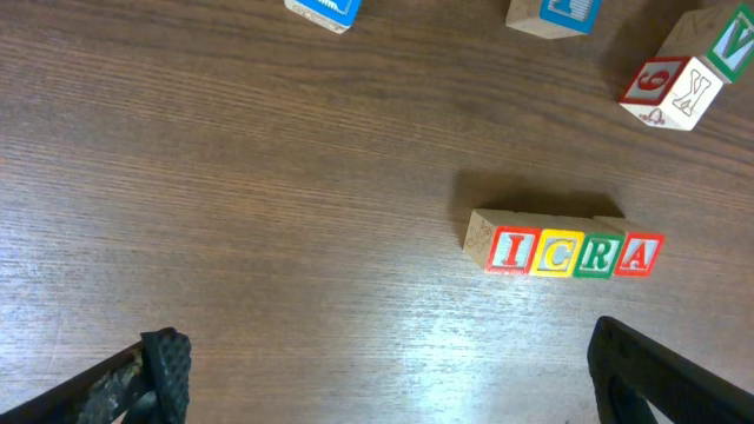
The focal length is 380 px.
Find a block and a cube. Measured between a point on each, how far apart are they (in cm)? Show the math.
Block: pixel (674, 88), depth ~ 20.6 cm
Cube: pixel (548, 18), depth ~ 17.9 cm
Difference in the image plane ~ 8.5 cm
Depth difference = 20.6 - 17.9 = 2.7 cm
Total distance = sqrt(difference in the image plane**2 + depth difference**2) = sqrt(8.5**2 + 2.7**2) = 8.9 cm
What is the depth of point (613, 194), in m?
0.257
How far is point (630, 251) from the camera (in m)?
0.239
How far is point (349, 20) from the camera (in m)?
0.161
